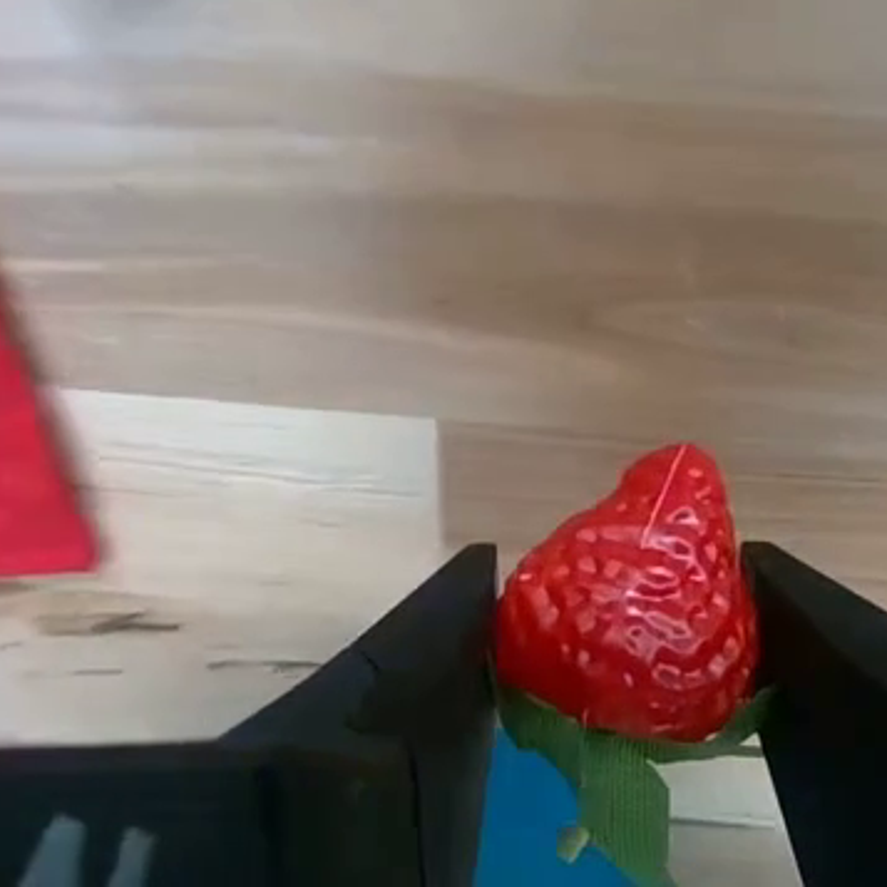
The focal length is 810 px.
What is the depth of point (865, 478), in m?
0.13
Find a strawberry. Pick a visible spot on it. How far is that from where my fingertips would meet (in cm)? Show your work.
Where the fingertips would meet: pixel (631, 577), depth ≈ 10.9 cm
Strawberry: pixel (627, 614), depth ≈ 8.5 cm
Forward = object depth - fingertip depth = 8.5 - 10.9 = -2.4 cm
Right of the fingertips ≈ -0.3 cm
Down from the fingertips ≈ 0.0 cm
Distance = sqrt(forward^2 + right^2 + down^2) = sqrt((-2.4)^2 + (-0.3)^2 + 0.0^2) = 2.4 cm
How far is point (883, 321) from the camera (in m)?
0.12
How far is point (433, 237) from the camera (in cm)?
12.2
